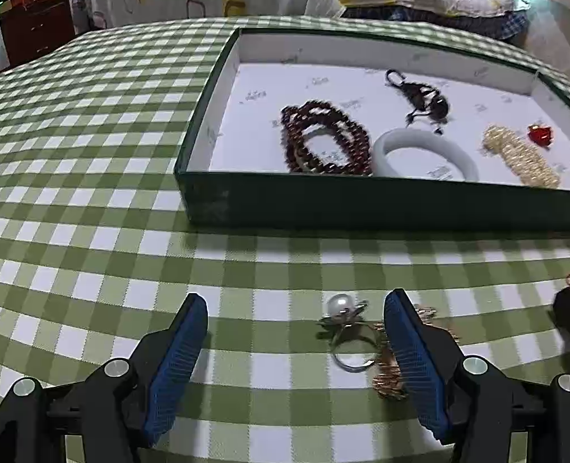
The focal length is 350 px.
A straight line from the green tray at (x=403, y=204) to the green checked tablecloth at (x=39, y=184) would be 22 cm long.
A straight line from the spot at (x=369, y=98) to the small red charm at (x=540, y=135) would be 16 cm long.
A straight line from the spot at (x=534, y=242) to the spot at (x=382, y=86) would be 18 cm long.
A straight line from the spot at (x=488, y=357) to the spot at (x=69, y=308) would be 19 cm long.
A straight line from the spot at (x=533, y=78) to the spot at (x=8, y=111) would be 58 cm long.
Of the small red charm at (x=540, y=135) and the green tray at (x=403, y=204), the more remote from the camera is the small red charm.
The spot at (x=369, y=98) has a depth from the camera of 25 cm.
